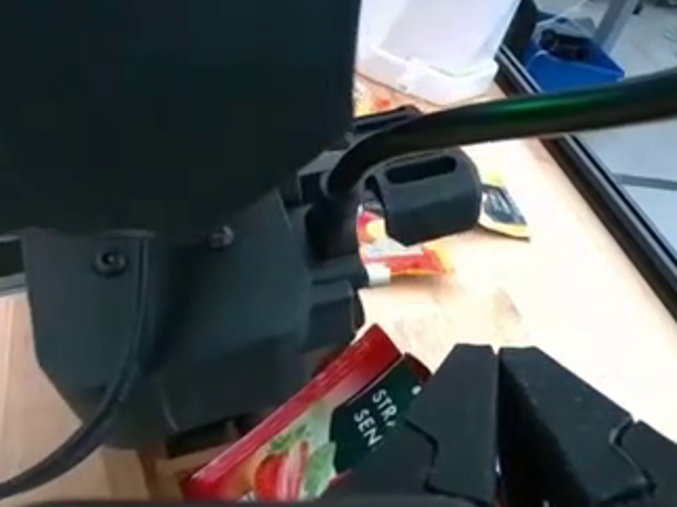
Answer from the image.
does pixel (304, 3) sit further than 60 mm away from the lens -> Yes.
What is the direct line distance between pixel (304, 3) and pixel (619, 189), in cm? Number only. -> 43.2
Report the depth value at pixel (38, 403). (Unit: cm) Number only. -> 25.1
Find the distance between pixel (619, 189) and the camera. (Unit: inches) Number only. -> 17.9
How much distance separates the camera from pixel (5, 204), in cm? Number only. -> 7.8
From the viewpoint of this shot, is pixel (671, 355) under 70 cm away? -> Yes.
